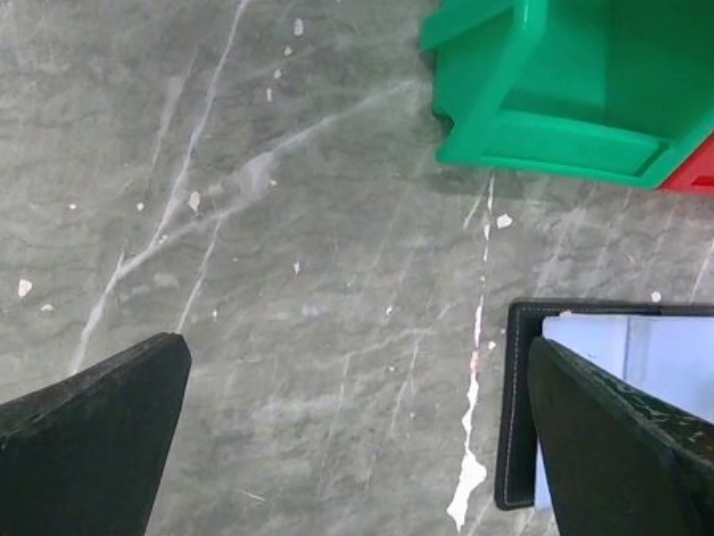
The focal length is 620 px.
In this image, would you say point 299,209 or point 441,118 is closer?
point 299,209

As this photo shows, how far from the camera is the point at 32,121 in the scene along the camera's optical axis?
8.73 inches

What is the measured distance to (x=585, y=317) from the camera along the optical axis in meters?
0.32

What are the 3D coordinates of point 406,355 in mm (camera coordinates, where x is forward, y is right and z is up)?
(284, 23, -40)

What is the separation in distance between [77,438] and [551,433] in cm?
9.1

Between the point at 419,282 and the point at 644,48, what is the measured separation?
6.25 inches

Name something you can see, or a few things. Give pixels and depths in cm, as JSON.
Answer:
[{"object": "green bin", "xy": [605, 66], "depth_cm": 31.5}, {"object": "card holder", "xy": [517, 415], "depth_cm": 30.2}]

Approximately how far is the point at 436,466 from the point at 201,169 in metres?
0.17

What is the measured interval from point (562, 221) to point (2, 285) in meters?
0.25

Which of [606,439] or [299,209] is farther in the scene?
[299,209]

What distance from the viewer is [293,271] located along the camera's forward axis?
10.30 inches

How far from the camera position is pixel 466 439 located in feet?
0.98

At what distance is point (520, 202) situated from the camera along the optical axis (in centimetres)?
30.3

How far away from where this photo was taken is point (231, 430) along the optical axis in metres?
0.26

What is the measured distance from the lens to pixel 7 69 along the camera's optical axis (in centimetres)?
21.8

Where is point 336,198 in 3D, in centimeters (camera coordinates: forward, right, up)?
(26.7, -0.9, 3.0)

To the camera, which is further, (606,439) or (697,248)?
(697,248)

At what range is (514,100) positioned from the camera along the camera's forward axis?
0.30 m
